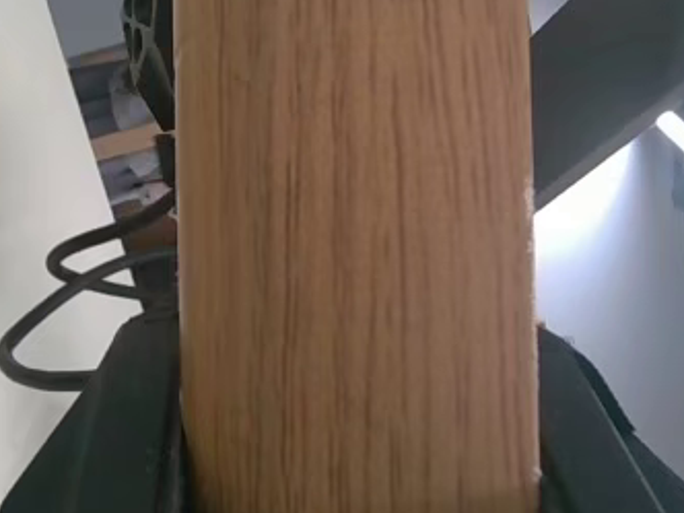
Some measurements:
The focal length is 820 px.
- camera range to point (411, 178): 2.7 in
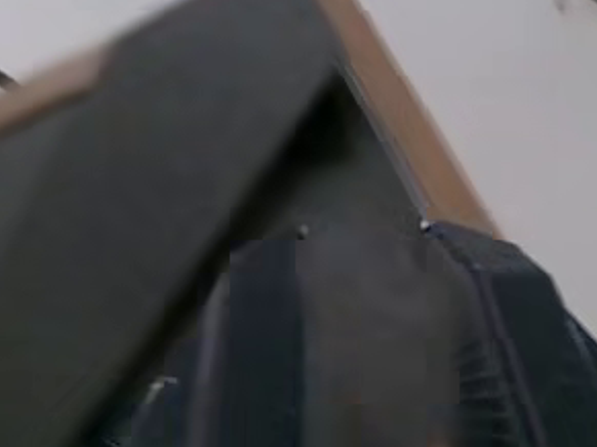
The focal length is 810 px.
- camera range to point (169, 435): 2.5 in
